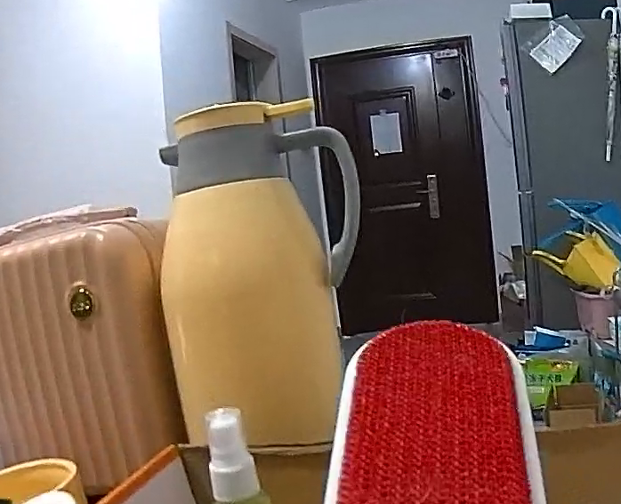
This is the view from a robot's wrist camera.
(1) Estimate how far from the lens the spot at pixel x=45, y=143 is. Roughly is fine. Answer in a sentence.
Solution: The z-distance from the camera to the spot at pixel x=45, y=143 is 3.0 meters.
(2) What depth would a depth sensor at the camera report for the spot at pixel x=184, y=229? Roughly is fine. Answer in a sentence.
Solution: From the viewpoint of this photo, the spot at pixel x=184, y=229 is 0.5 meters away.
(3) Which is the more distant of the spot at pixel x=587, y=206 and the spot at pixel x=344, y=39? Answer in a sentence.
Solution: Of the spot at pixel x=587, y=206 and the spot at pixel x=344, y=39, the more remote from the camera is the spot at pixel x=344, y=39.
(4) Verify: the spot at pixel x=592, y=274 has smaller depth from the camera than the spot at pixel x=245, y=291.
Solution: nope
